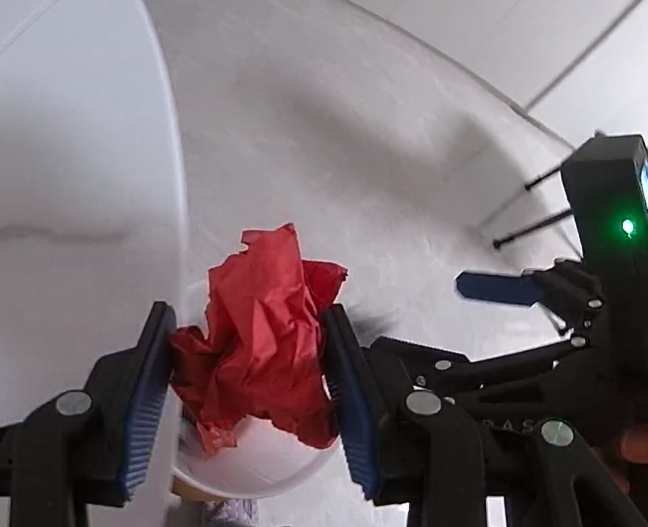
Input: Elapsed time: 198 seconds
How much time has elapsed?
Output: The elapsed time is 198 seconds.
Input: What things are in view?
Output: In view are black gripper jaws with blue ribbed pads, crumpled red paper, a round white container, a white curved surface, a pale floor, and a black device with a green light.
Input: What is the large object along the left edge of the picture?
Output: It is a smooth white surface with a curved edge.
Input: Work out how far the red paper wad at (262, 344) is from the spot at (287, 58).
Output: 1.50 m
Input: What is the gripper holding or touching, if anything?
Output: A crumpled piece of red paper.
